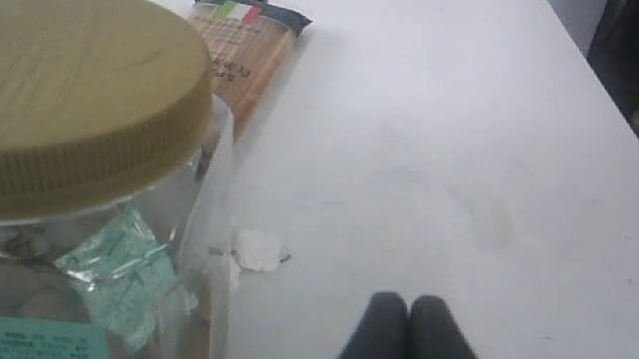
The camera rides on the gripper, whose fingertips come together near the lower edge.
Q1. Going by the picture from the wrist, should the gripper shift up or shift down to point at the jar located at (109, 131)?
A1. Looks like up.

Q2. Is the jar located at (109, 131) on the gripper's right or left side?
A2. That's left.

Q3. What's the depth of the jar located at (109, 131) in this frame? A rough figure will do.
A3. Roughly 0.15 m.

